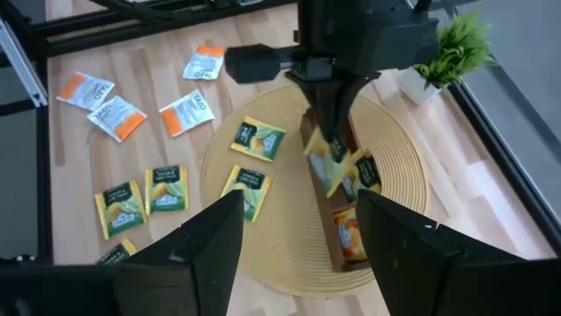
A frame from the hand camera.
* **sideways move to the green-and-yellow tea sachet at [246, 180]:** left: 0.06 m
* **jaw tip to the yellow tea sachet at [166, 179] distance:** 0.40 m
* **measured depth of the green-and-yellow tea sachet at [246, 180]:** 0.46 m
